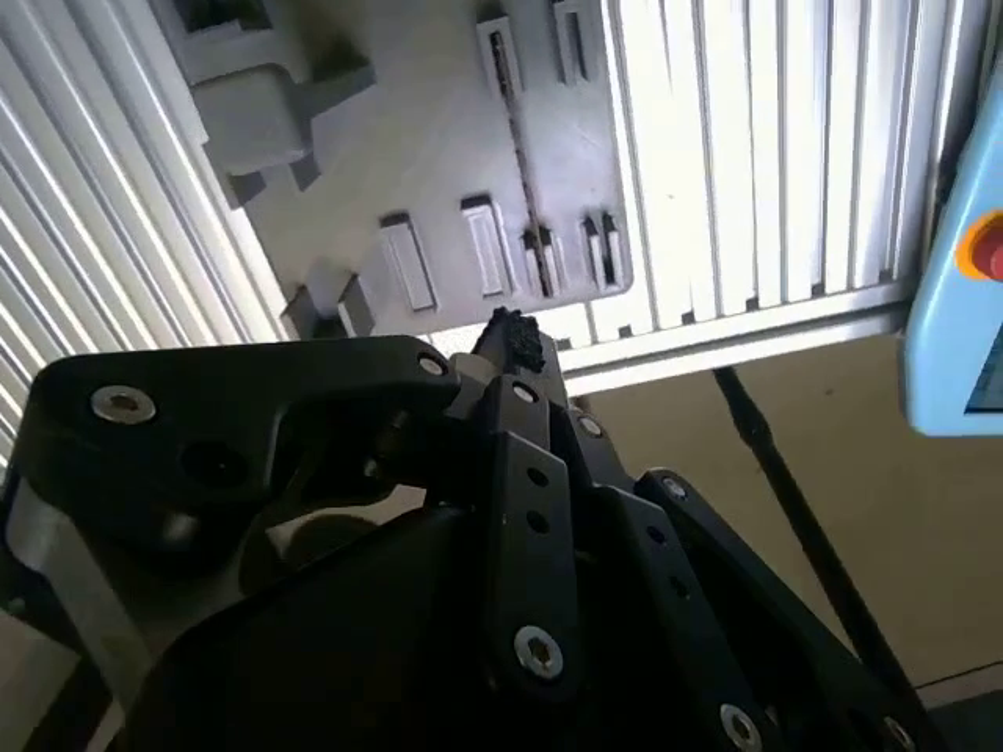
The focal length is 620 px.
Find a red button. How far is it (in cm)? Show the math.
Pixel: (988, 251)
Edges: (987, 227), (987, 276)
Size in pixels = 276 - 227 = 49 px
True size ≈ 2.4 cm
Depth = focal length · true size / size in pixels = 620 · 2.4 / 49 = 30.4 cm
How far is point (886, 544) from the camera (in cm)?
152.1
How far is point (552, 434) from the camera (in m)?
0.12
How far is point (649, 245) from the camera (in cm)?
36.4
